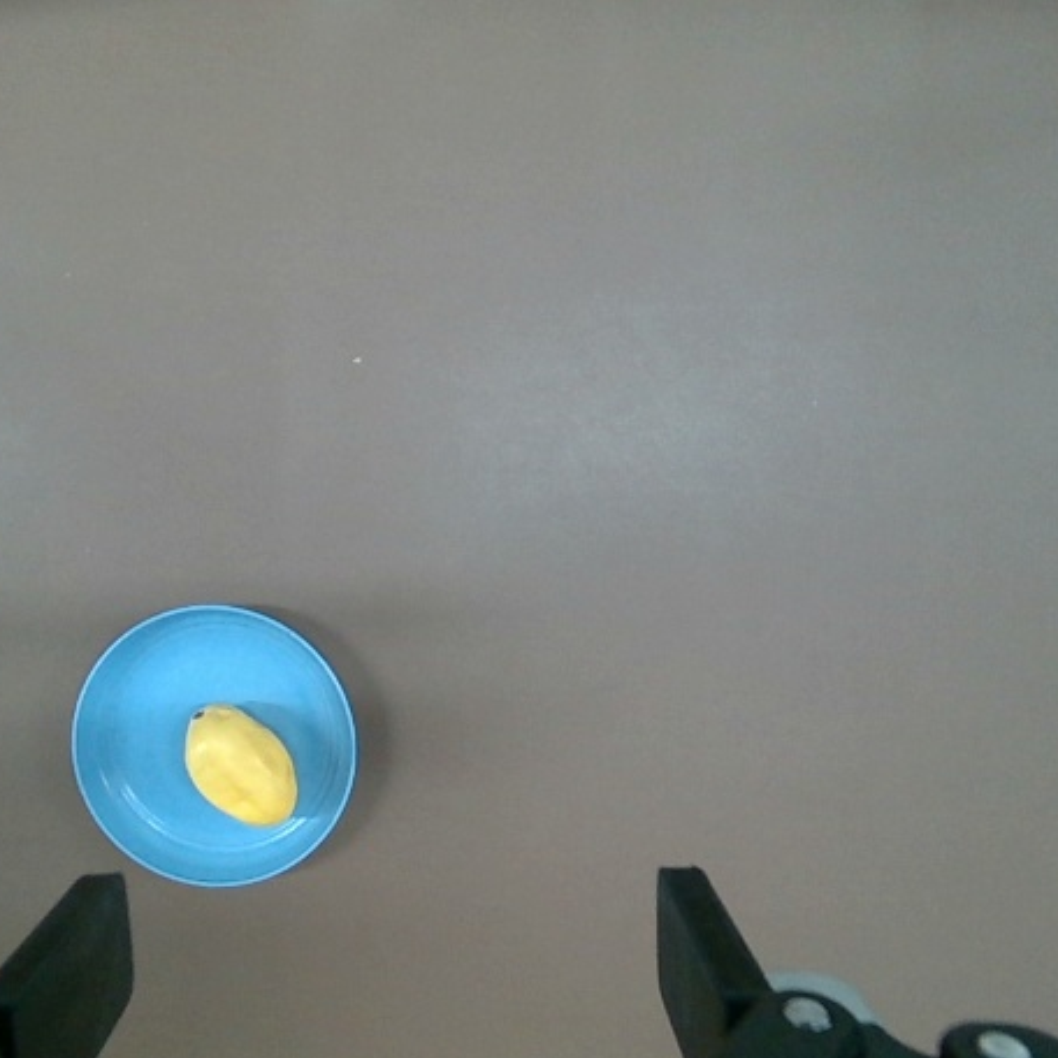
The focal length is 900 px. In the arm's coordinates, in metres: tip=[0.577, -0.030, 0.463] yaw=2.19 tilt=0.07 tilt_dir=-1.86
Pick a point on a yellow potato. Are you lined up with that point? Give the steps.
Yellow potato: pixel (240, 764)
Spot straight below the gripper: (463, 606)
Gap right in the image: about -0.145 m
Gap up in the image: about -0.097 m
Image right, in the arm's axes = (cos(yaw), sin(yaw)) = (cos(2.19), sin(2.19)) = (-0.580, 0.814)
Image up, in the arm's axes = (-sin(yaw), cos(yaw)) = (-0.814, -0.580)
Move = gap right * image right + gap up * image up = -0.145 * (-0.580, 0.814) + (-0.097) * (-0.814, -0.580) = (0.163, -0.062) m
New position = tip + move = (0.577, -0.030) + (0.163, -0.062) = (0.740, -0.092) m
Distance to move = sqrt(0.163^2 + (-0.062)^2) = 0.174 m
Lined up (within 0.02 m)? 0.174 >= 0.02, so no
